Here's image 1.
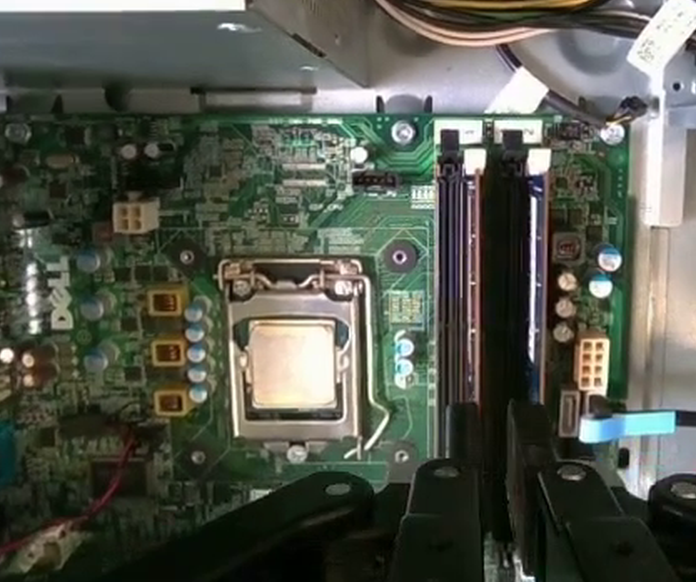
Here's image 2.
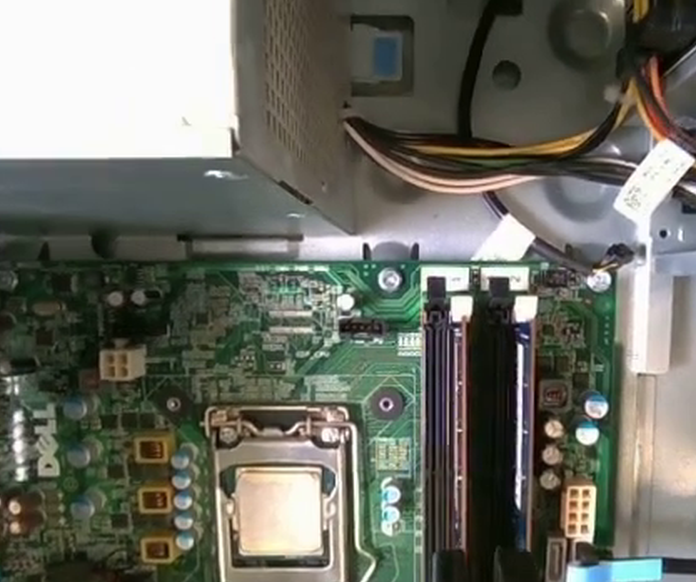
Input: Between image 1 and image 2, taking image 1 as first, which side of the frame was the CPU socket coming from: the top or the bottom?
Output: The top
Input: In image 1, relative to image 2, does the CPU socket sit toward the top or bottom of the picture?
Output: Top
